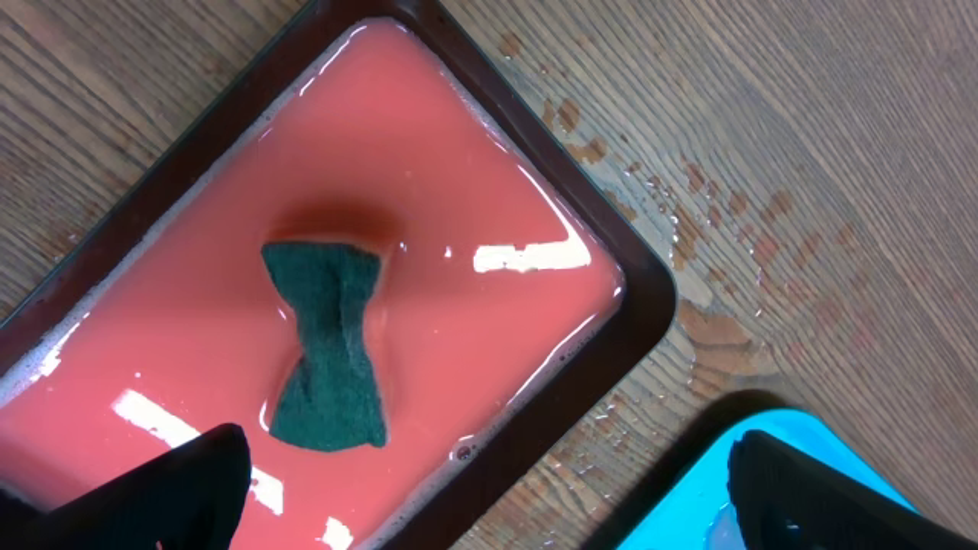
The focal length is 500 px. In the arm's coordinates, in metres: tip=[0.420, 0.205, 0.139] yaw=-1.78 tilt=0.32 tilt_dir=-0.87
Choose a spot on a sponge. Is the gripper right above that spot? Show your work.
Sponge: at (327, 419)
Spot straight below the gripper: (427, 290)
Error right in the picture ≈ -0.044 m
Error up in the picture ≈ -0.048 m
Picture right, in the arm's axes = (cos(yaw), sin(yaw)) = (cos(-1.78), sin(-1.78)) = (-0.208, -0.978)
Picture up, in the arm's axes = (-sin(yaw), cos(yaw)) = (0.978, -0.208)
Move = error right × picture right + error up × picture up = -0.044 × (-0.208, -0.978) + (-0.048) × (0.978, -0.208) = (-0.038, 0.053) m
Target = tip + move = (0.420, 0.205) + (-0.038, 0.053) = (0.382, 0.258) m
Distance to move = √((-0.038)² + 0.053²) = 0.065 m
Lined up (within 0.02 m)? 0.065 ≥ 0.02, so no
